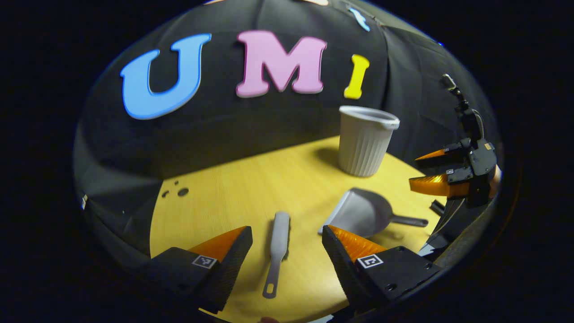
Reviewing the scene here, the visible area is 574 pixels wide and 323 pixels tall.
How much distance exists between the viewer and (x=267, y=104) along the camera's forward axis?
431 mm

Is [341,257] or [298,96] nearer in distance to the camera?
[341,257]

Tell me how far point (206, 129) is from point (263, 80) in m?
0.246

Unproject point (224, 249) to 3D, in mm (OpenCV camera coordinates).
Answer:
(-47, 72, 82)

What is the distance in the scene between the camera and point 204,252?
0.072 metres

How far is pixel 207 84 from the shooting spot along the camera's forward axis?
29.1cm

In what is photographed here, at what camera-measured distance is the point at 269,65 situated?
345 mm

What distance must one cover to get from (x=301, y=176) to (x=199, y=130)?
0.358 meters

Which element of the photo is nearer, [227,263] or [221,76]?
[227,263]

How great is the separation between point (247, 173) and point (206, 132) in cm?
20.6

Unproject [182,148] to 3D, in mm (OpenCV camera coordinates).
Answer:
(-322, -56, 354)

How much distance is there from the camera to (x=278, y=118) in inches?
18.96

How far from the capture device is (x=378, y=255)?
6.1 cm

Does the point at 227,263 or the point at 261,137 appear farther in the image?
the point at 261,137

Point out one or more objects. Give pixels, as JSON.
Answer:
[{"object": "broom", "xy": [278, 244]}, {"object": "bench", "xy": [251, 184]}]

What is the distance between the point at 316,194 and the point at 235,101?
38.7 centimetres

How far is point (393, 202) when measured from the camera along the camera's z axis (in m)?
0.325

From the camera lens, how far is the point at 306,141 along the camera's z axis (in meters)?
0.615
